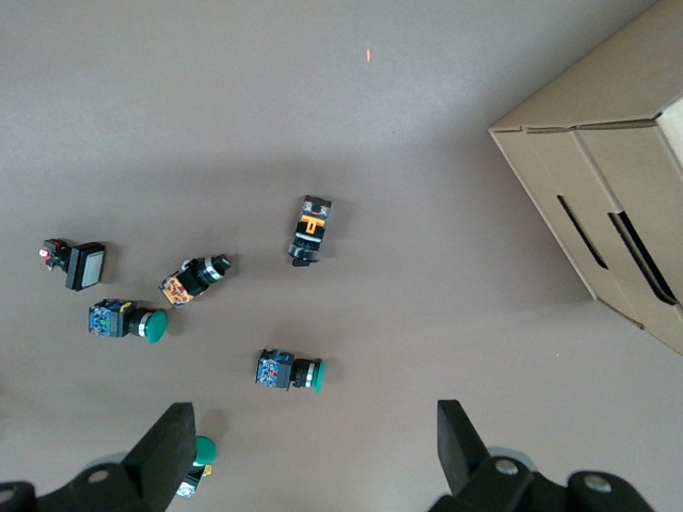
How far away from the viewer does the point at 427,386 sit (inches)?
20.6 inches
Ranking the point at 190,331 and the point at 351,90 by distance from the camera, which comes out farther?
The point at 190,331
How far into the scene is the point at 10,358, counting from the camera (inches)?
20.2 inches
Say the depth of the point at 485,129. Measure in inches.
17.2 inches
Distance from camera to the point at 565,399: does it exceed 11 inches? (yes/no)
Yes
Tell me how far into the scene the point at 352,449 sits, measured from the camera. Measure in inches.
21.6 inches
Not the pixel distance, the real one: how far is the point at 565,399 from the point at 190,331 (inches)?
18.9 inches
Can you estimate how far the point at 485,129 is from the point at 352,449 (inches)?
17.0 inches
